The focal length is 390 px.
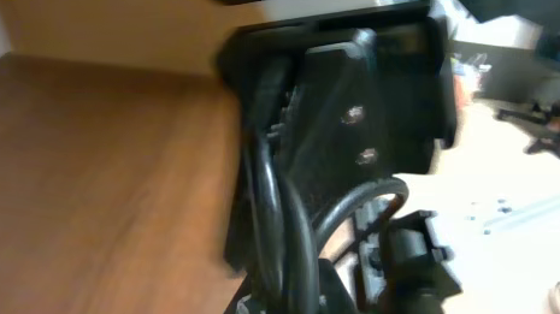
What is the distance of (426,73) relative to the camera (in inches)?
5.63

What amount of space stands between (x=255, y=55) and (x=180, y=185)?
1.686ft

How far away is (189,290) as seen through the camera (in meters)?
0.498

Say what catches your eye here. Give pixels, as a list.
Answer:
- black cable (277, 241)

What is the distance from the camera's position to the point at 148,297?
0.487m

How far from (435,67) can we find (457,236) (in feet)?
0.942

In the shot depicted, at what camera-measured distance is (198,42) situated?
855 mm

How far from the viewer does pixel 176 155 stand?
68.2 centimetres

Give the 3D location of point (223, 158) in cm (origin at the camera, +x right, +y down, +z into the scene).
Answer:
(-9.8, 0.2, 69.2)

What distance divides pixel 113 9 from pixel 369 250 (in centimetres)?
70.1

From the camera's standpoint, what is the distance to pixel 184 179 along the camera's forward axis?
64.1 cm

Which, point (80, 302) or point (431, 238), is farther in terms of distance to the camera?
point (80, 302)

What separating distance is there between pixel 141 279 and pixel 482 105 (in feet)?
8.996

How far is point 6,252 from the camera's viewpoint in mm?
515

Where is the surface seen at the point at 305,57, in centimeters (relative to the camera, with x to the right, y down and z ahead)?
(0.9, -3.4, 13.2)

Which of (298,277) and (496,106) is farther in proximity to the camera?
(496,106)

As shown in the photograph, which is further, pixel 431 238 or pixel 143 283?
pixel 143 283

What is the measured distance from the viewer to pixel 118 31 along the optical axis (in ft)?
2.788
